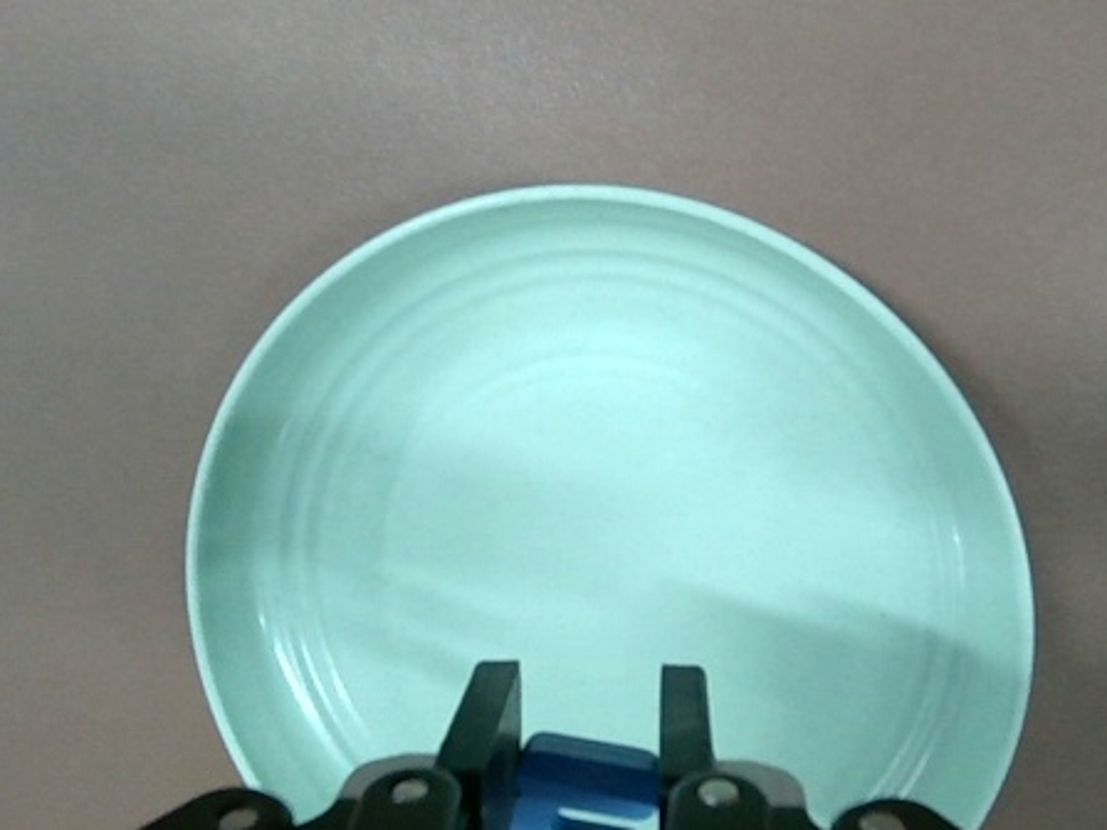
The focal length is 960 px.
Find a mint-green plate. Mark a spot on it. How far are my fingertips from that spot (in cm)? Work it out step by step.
Where the fingertips would meet: at (587, 747), depth: about 16.4 cm
Mint-green plate: at (594, 435), depth: about 23.7 cm
Ahead = object depth - fingertip depth = 23.7 - 16.4 = 7.3 cm
Right of the fingertips: about -0.3 cm
Down from the fingertips: about -5.0 cm
Total distance = sqrt(ahead^2 + right^2 + down^2) = sqrt(7.3^2 + (-0.3)^2 + (-5.0)^2) = 8.9 cm
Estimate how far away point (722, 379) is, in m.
0.229
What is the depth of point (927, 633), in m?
0.226
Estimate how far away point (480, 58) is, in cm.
23.2
